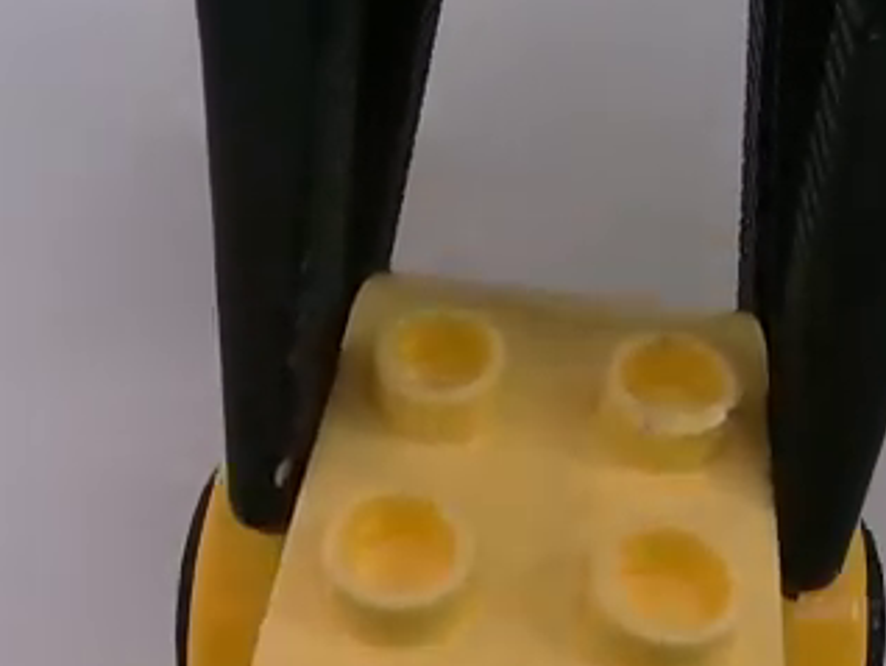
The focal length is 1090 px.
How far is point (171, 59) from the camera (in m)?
0.198
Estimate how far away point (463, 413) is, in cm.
7.3
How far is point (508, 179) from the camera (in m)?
0.173
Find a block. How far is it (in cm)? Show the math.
Position in the image: (522, 636)
Opposite edges: (288, 535), (778, 590)
Apparent size = √((778 − 288)² + (590 − 535)²) = 493 px
Real size ≈ 3.1 cm
Depth = focal length × real size ÷ apparent size = 1090 × 3.1 ÷ 493 = 6.9 cm
